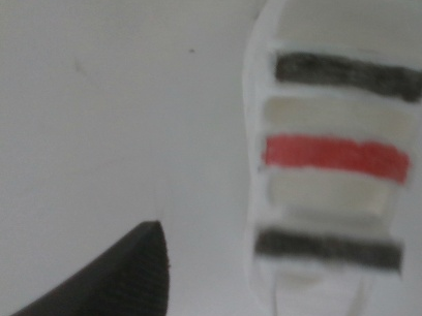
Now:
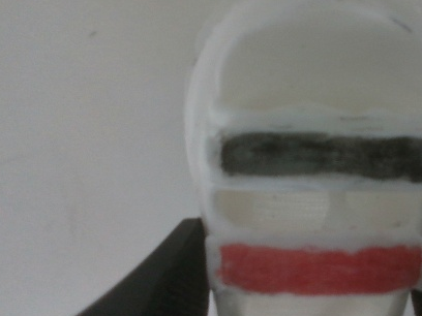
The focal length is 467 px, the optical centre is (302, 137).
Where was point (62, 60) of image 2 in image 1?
[167, 71]
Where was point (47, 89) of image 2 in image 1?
[151, 97]
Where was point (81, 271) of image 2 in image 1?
hidden
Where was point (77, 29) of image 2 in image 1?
[182, 44]
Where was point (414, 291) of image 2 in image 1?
on the gripper
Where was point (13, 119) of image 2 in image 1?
[119, 124]
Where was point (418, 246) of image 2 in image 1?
on the gripper
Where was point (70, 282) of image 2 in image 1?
hidden
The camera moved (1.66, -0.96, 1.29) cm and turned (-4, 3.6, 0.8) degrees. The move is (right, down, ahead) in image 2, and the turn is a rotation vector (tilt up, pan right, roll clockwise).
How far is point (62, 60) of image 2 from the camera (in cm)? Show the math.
Same point in image 1: (167, 71)
Lens distortion: small
Without the rotation = (167, 71) rotated by (4, -3.6, -0.8) degrees = (131, 38)
Parallax in x = 131 - 62 = 69 px
Pixels from centre = 131 - 302 = -171 px
Depth = (focal length * move right - pixels from centre * move ahead) / parallax = (467 * 1.66 - (-171) * 1.29) / 69 = (775.22 - (-220.59)) / 69 = 995.81 / 69 = 14.4 cm
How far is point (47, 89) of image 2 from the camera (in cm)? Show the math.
Same point in image 1: (151, 97)
Lens distortion: small
Without the rotation = (151, 97) rotated by (4, -3.6, -0.8) degrees = (116, 65)
Parallax in x = 116 - 47 = 69 px
Pixels from centre = 116 - 302 = -186 px
Depth = (focal length * move right - pixels from centre * move ahead) / parallax = (467 * 1.66 - (-186) * 1.29) / 69 = (775.22 - (-239.94)) / 69 = 1015.16 / 69 = 14.7 cm
